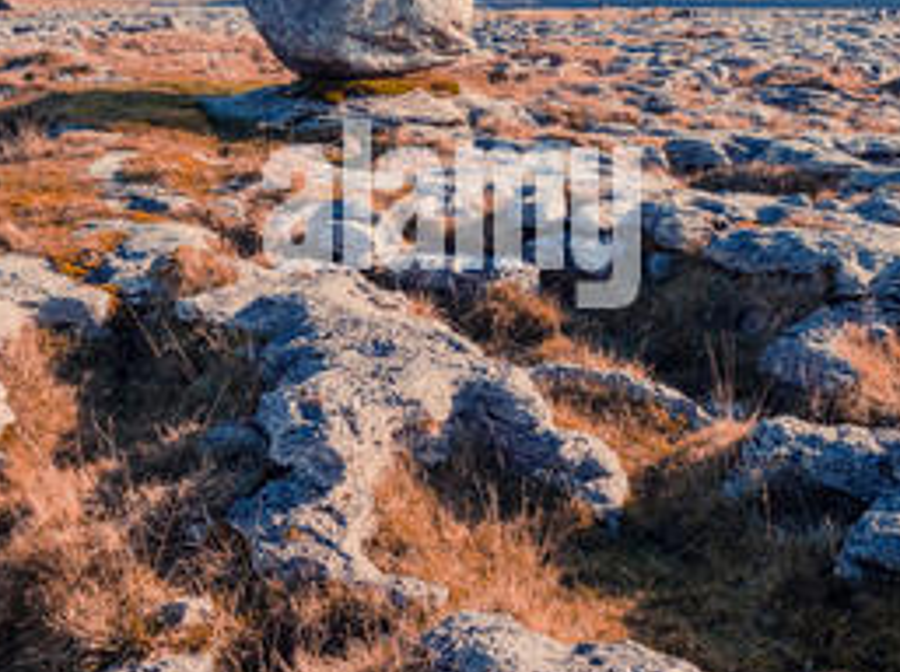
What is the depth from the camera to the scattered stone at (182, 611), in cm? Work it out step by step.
Opposite edges: (157, 621), (213, 605)
Physical size across the line of sight ≈ 34.3 cm
Size in the image = sqrt((213 - 157)^2 + (621 - 605)^2) = 58 px
Focal length ≈ 890 px
Depth = focal length * physical size / size in the image = 890 * 34.3 / 58 = 526.3 cm
